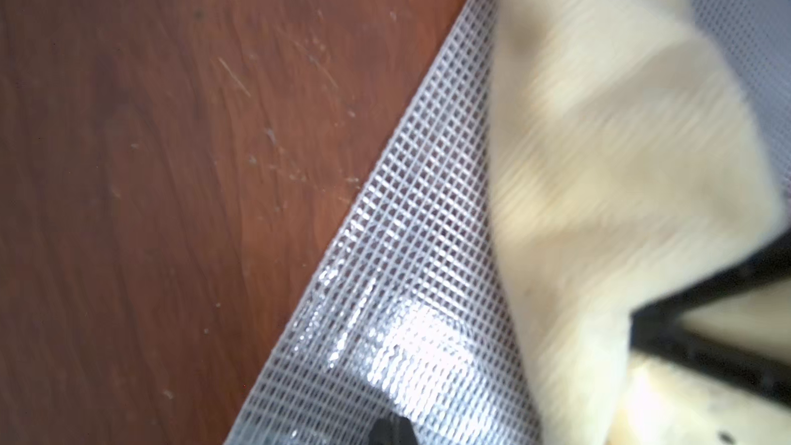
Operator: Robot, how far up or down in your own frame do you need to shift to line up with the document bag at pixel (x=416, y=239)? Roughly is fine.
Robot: up 4 centimeters
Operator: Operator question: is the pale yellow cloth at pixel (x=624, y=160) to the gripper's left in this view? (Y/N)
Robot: N
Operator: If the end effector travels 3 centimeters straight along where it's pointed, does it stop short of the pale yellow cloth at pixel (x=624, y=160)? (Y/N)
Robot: N
